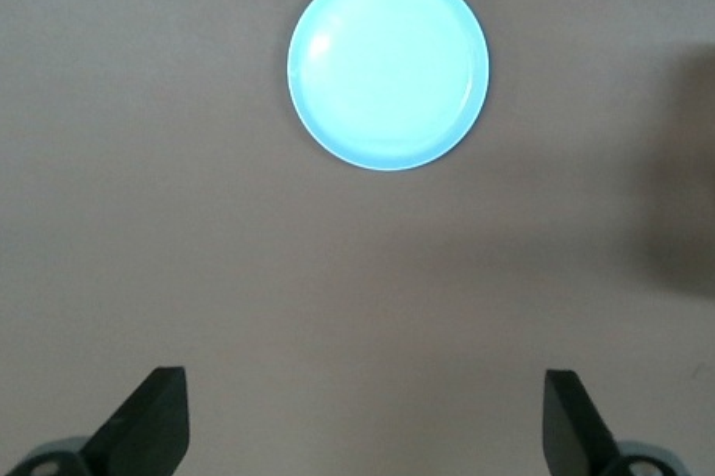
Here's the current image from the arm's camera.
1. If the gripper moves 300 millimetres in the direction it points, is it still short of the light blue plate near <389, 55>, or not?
Yes
